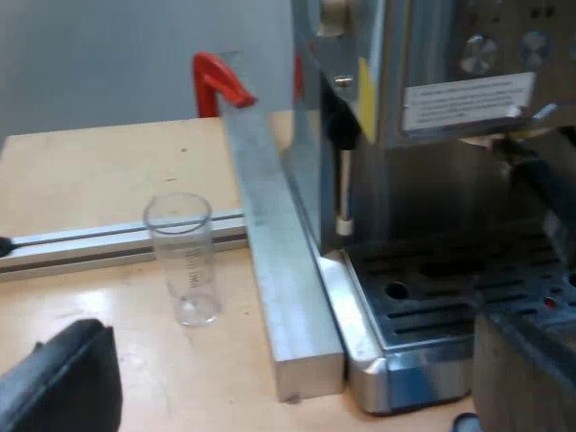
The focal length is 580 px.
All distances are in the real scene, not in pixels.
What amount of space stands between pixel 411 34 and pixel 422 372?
0.244 metres

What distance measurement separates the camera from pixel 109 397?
11.2 centimetres

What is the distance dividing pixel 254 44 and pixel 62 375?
973mm

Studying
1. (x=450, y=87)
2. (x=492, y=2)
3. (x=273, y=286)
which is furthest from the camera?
(x=273, y=286)

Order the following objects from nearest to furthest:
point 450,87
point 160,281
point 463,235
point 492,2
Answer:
point 492,2, point 450,87, point 463,235, point 160,281

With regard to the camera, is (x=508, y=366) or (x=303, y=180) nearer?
(x=508, y=366)

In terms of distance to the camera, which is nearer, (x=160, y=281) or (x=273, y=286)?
(x=273, y=286)

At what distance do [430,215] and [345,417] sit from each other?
0.181m

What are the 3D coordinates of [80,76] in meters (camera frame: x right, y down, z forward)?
(-0.359, -0.242, 1.017)

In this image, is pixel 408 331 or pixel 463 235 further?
pixel 463 235

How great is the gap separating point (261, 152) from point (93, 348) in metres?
0.544

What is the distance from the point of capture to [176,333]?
50.6 cm

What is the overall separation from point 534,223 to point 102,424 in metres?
0.487

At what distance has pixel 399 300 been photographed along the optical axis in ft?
1.492

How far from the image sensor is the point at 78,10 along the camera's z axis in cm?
95.5

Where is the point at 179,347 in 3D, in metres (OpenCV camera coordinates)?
(-0.092, 0.112, 0.494)

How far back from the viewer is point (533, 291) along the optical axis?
0.459 meters

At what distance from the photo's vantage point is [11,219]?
25.00 inches

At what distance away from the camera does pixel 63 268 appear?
564 mm

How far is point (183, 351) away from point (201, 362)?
2.1cm

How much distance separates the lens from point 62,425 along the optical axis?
0.304 feet

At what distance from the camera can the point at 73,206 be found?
25.65 inches

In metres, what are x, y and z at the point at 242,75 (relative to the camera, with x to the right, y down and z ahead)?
(-0.062, -0.195, 0.809)
